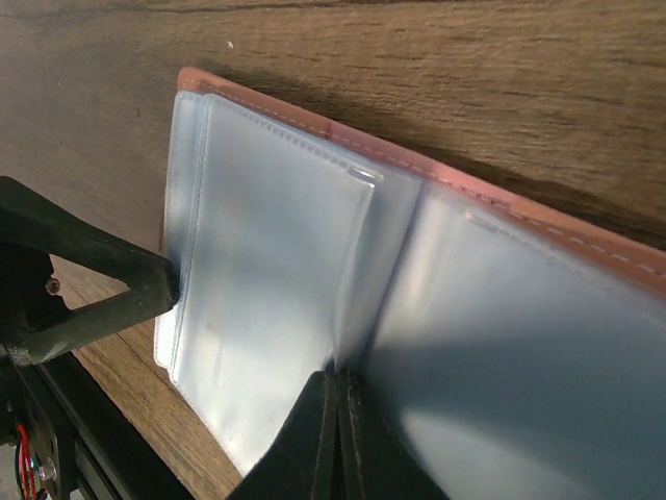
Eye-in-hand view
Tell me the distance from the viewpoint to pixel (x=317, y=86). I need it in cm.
About 9.4 centimeters
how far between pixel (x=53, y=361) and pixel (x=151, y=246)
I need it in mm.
About 198 millimeters
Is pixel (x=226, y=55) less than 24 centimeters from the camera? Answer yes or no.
Yes
